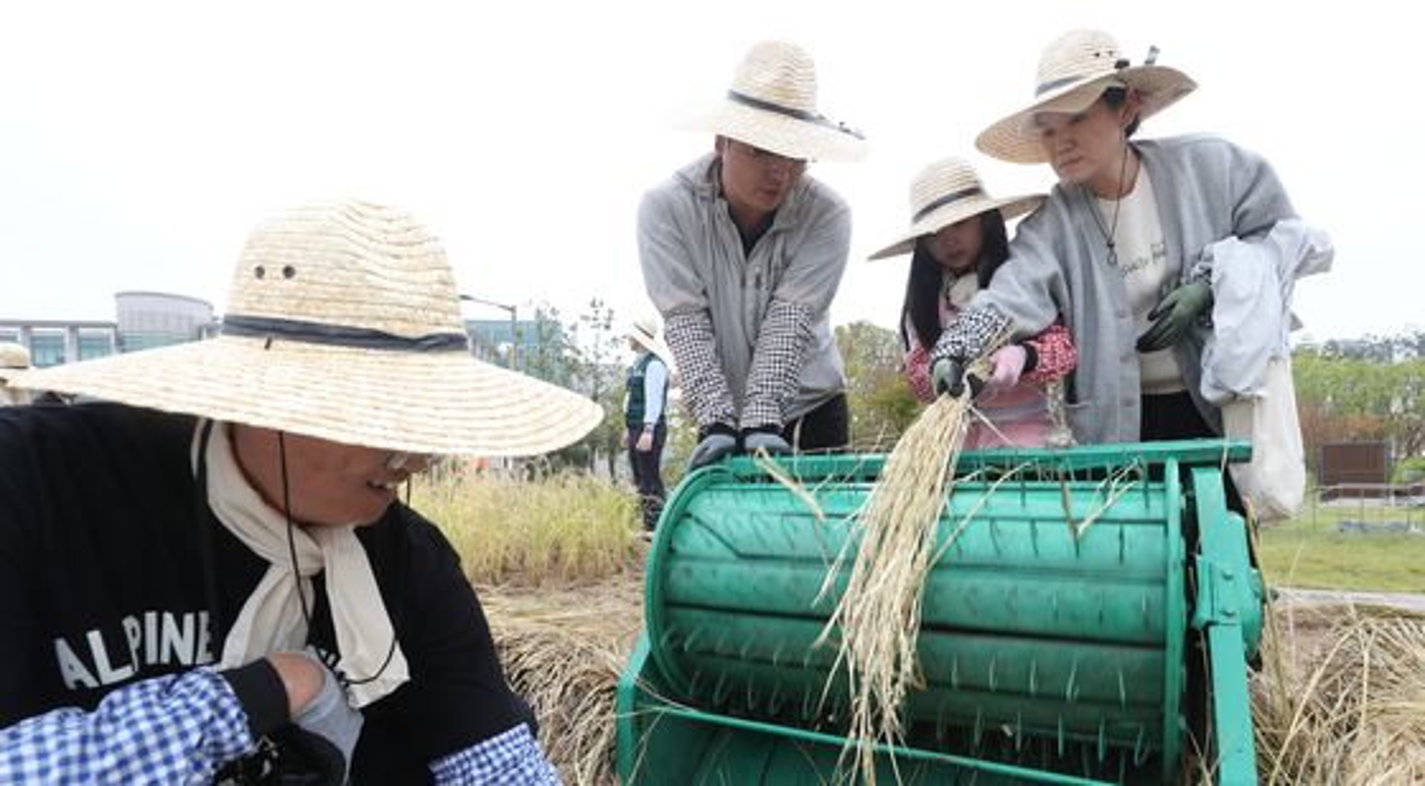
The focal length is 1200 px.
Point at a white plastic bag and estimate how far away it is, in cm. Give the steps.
Position in the image: (1268, 446)
Endpoints: (1268, 362), (1273, 520)
Size in the image = √((1273 - 1268)² + (520 - 362)²) = 158 px
Physical size ≈ 27.0 cm
Depth = focal length · physical size / size in the image = 1200 · 27.0 / 158 = 205.1 cm
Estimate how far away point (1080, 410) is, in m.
2.229
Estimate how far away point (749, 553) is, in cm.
185.4
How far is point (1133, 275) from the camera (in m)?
2.224
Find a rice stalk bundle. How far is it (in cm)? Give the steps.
Position in the image: (889, 578)
Endpoints: (853, 766), (930, 405)
Size in the image = √((930 - 853)² + (766 - 405)²) = 369 px
Physical size ≈ 51.6 cm
Depth = focal length · physical size / size in the image = 1200 · 51.6 / 369 = 167.8 cm
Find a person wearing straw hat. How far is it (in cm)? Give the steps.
Position in the image: (757, 265)
Endpoints: (751, 448), (767, 41)
Size in the image = √((767 - 751)² + (448 - 41)²) = 407 px
Physical size ≈ 83.1 cm
Depth = focal length · physical size / size in the image = 1200 · 83.1 / 407 = 245.0 cm
